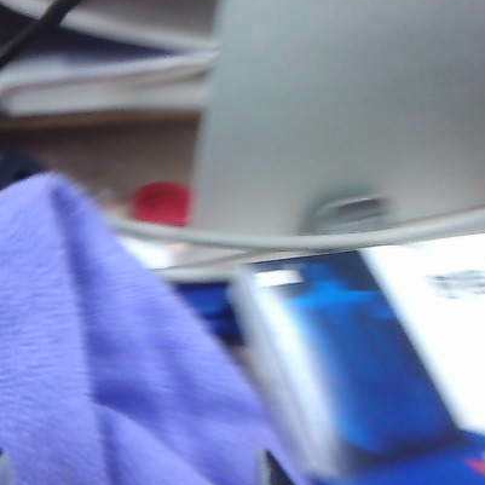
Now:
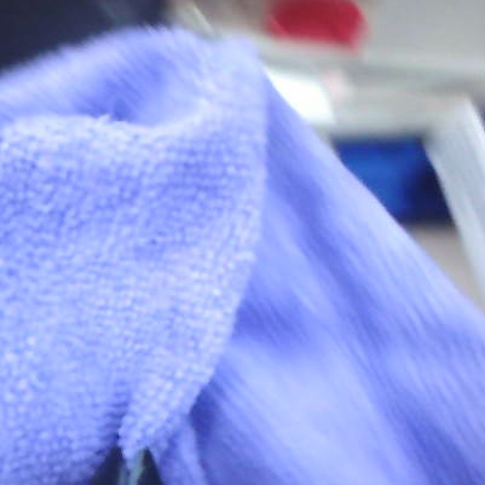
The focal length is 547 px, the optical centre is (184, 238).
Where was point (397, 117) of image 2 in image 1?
[213, 271]
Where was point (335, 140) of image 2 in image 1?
[175, 286]
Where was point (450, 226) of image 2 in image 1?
[246, 342]
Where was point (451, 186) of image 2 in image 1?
[242, 315]
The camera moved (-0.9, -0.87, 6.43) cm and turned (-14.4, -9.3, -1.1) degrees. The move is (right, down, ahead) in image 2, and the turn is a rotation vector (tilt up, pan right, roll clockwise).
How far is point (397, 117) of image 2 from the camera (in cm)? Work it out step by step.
Match in image 1: (213, 271)
Lens distortion: small
Corrected for the turn = (213, 271) rotated by (14.4, 9.3, 1.1) degrees = (306, 133)
Disparity in x = 306 - 397 = -91 px
Pixels from centre = 306 - 184 = 122 px
Depth = (focal length · move right - pixels from centre · move ahead) / disparity = (547 · (-0.9) - 122 · 6.43) / (-91) = (-492.3 - 784.46) / (-91) = -1276.76 / (-91) = 14.0 cm
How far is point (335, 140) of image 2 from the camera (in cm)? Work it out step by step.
Match in image 1: (175, 286)
Lens distortion: small
Corrected for the turn = (175, 286) rotated by (14.4, 9.3, 1.1) degrees = (266, 148)
Disparity in x = 266 - 335 = -69 px
Pixels from centre = 266 - 184 = 82 px
Depth = (focal length · move right - pixels from centre · move ahead) / disparity = (547 · (-0.9) - 82 · 6.43) / (-69) = (-492.3 - 527.26) / (-69) = -1019.56 / (-69) = 14.8 cm
